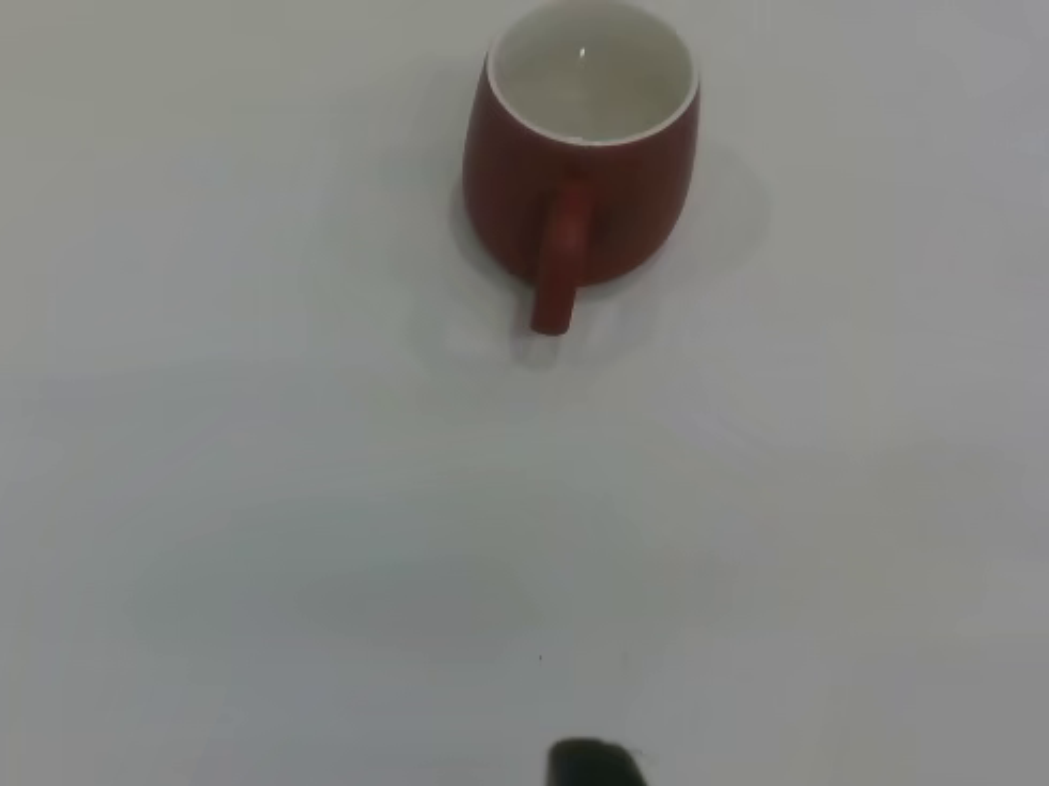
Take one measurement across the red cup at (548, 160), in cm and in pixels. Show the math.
True span ≈ 8.8 cm
Edges: (467, 143), (685, 190)
Span in the image = sqrt((685 - 467)^2 + (190 - 143)^2) = 223 px
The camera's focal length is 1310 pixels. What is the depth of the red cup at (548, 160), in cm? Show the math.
Depth = focal length * true span / span in the image = 1310 * 8.8 / 223 = 51.7 cm
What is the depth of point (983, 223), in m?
0.56
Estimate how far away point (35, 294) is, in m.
0.55
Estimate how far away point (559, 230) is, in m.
0.50
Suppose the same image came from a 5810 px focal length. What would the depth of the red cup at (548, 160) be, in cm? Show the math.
Depth = focal length * true span / span in the image = 5810 * 8.8 / 223 = 229.3 cm
